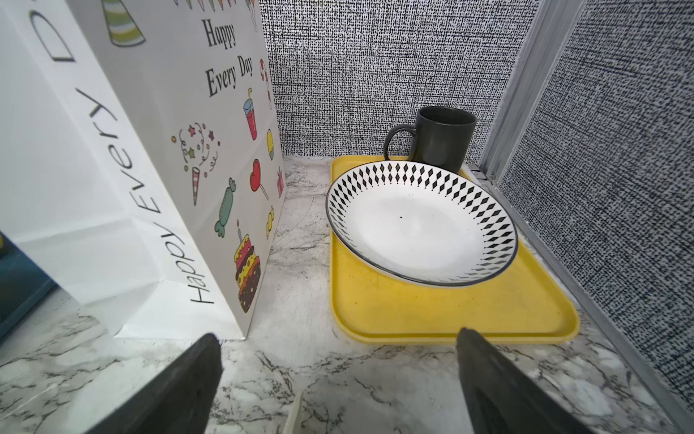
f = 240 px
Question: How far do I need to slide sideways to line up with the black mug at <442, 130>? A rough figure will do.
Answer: 5 in to the right

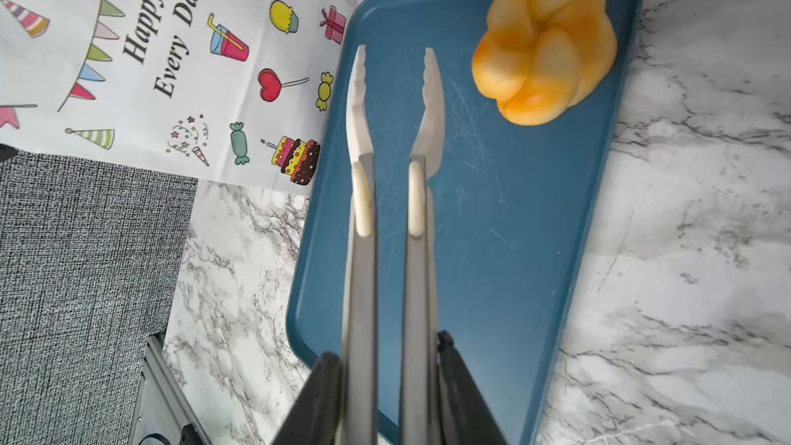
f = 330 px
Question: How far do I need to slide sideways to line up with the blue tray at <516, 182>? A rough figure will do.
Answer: 4 in to the right

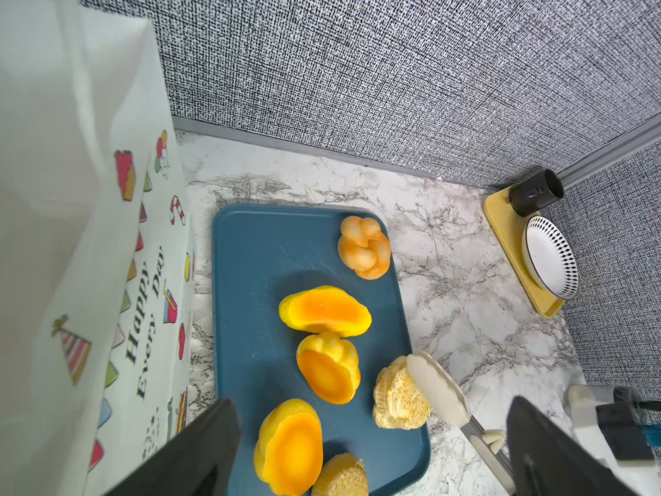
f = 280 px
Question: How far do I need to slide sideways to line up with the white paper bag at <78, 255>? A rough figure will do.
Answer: 4 in to the left

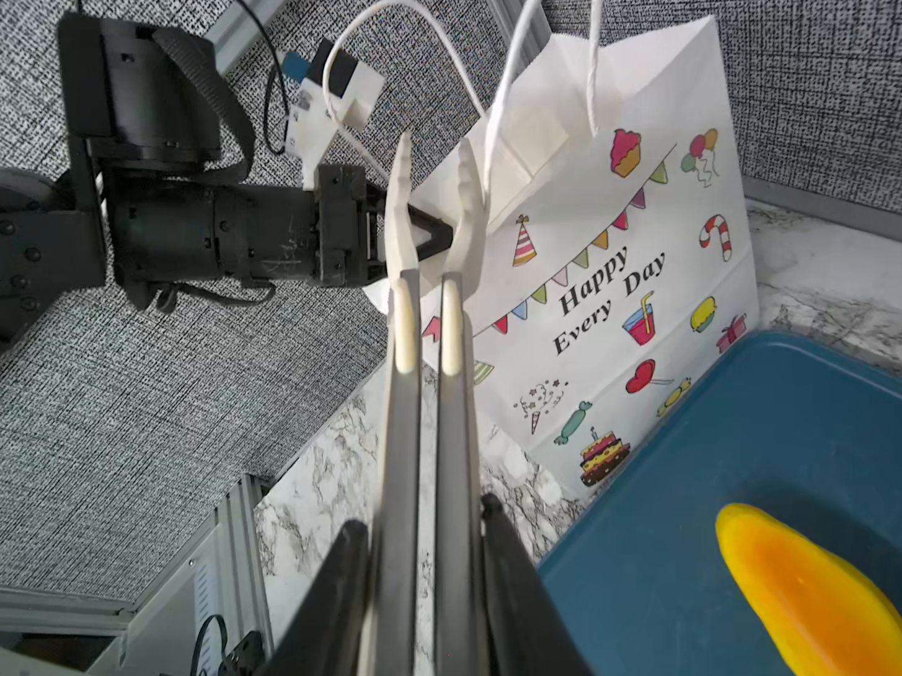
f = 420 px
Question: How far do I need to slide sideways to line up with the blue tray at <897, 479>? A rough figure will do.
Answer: 12 in to the right

